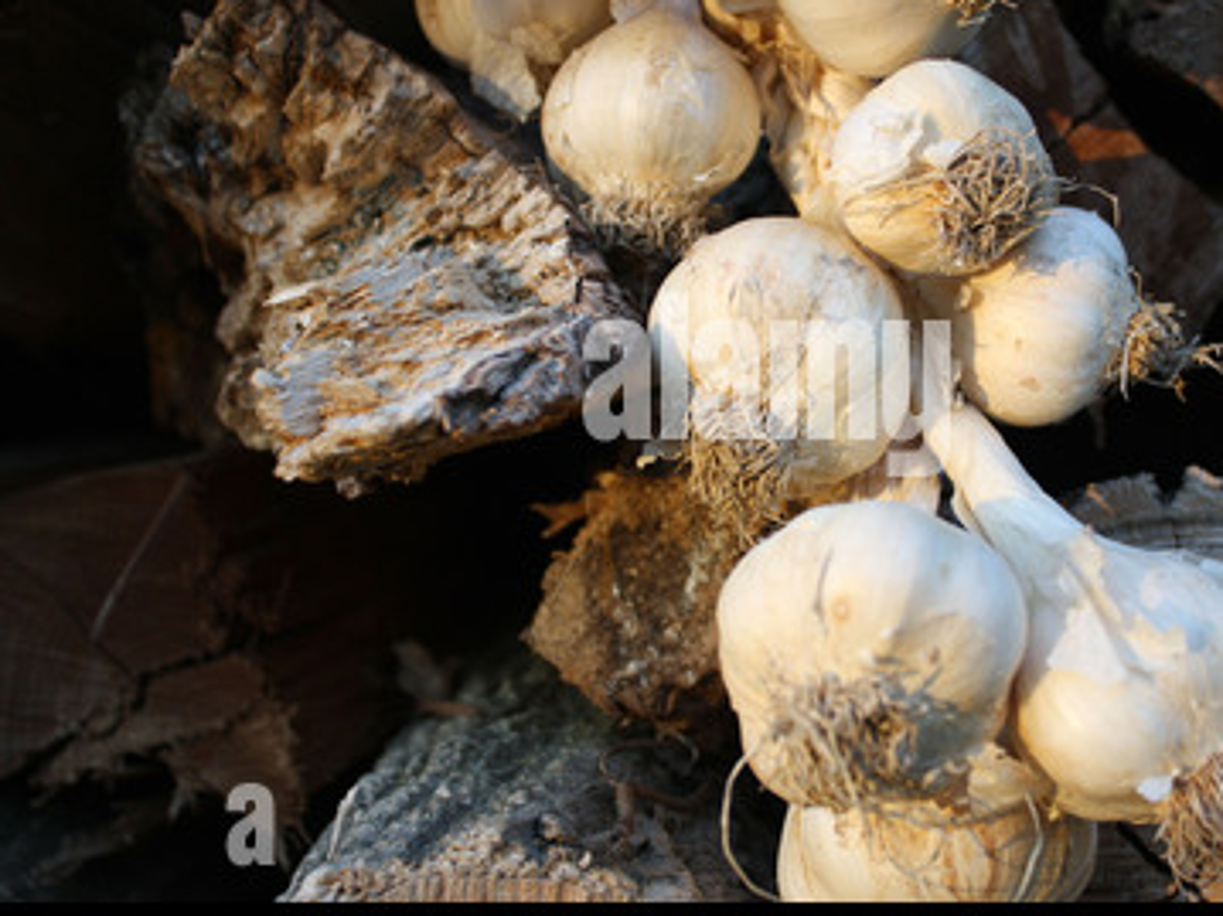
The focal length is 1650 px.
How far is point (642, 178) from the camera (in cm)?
32.9
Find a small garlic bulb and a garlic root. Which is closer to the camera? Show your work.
Small garlic bulb: at (778, 366), depth ≈ 30.2 cm
Garlic root: at (1221, 808), depth ≈ 26.6 cm
Comparison: 26.6 < 30.2
Answer: garlic root
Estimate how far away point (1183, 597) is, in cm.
28.0
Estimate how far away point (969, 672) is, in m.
0.264
